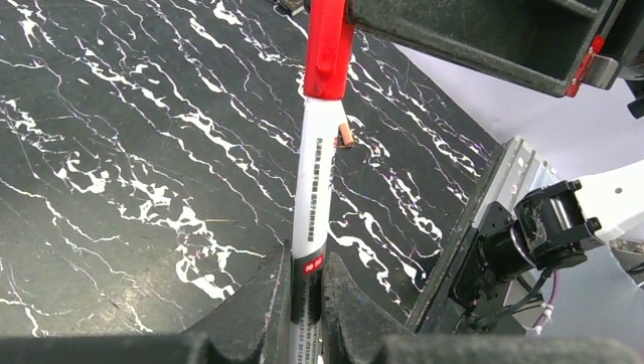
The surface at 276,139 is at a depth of 20.0 inches.
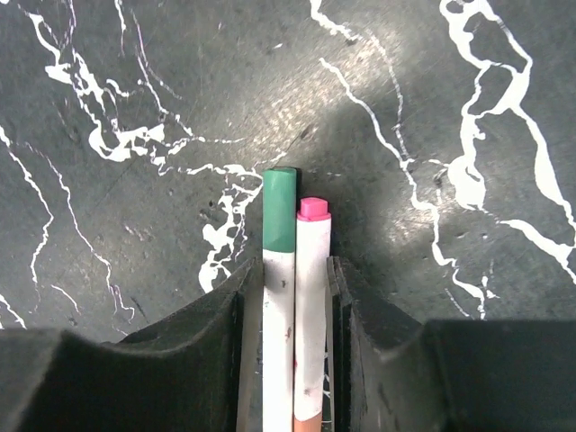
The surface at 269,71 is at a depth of 5.6 inches.
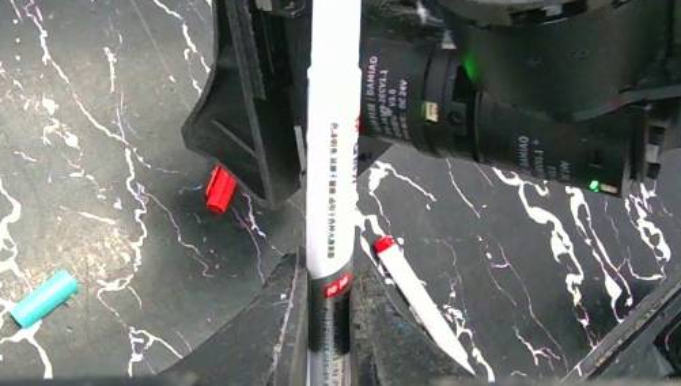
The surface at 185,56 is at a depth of 13.9 inches.
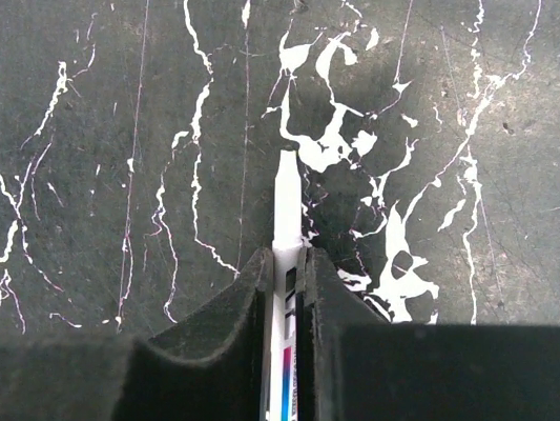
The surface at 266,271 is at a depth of 4.7 inches.
